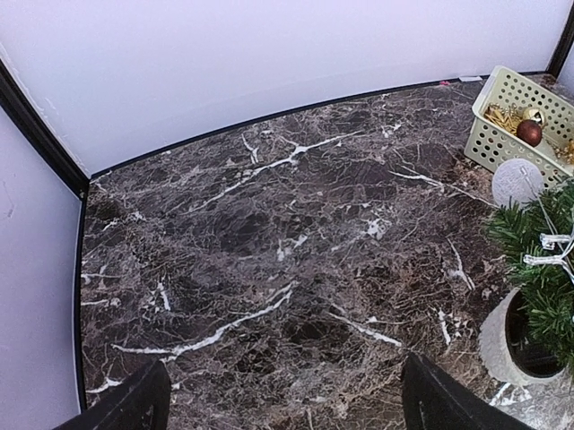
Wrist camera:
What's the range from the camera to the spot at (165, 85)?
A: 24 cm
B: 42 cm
B
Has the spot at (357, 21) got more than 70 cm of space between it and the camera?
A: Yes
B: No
B
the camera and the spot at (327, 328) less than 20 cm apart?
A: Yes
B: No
B
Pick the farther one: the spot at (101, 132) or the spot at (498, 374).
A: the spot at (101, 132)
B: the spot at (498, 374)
A
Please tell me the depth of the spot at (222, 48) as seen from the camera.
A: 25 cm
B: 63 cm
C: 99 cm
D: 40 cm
D
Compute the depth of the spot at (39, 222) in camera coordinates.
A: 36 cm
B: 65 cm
A
